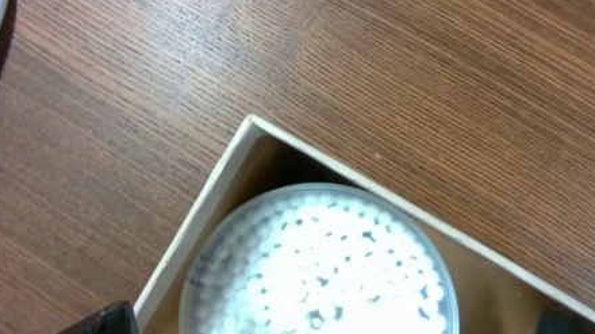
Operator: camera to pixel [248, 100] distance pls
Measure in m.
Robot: 0.218 metres
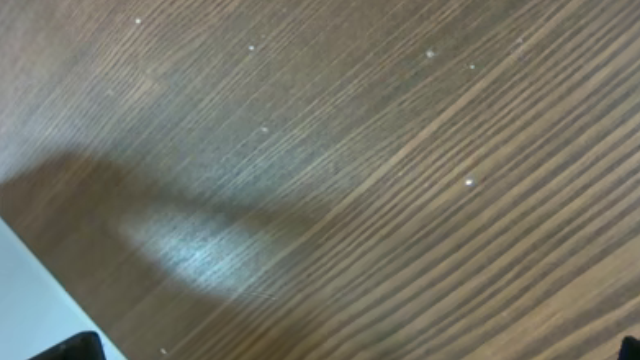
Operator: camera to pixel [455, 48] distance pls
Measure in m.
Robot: 0.256 metres
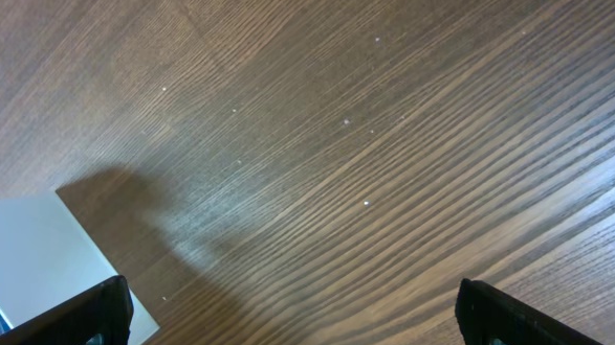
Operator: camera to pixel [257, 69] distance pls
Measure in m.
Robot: 0.288 metres
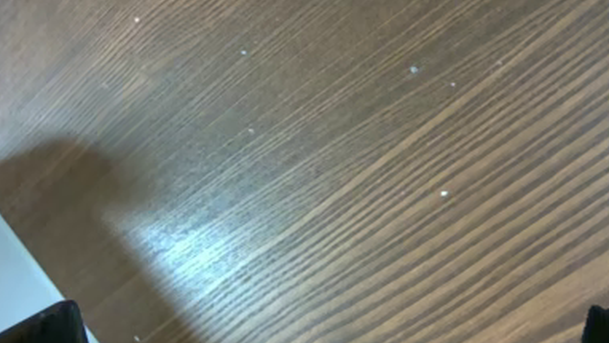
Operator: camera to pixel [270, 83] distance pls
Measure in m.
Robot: 0.296 metres
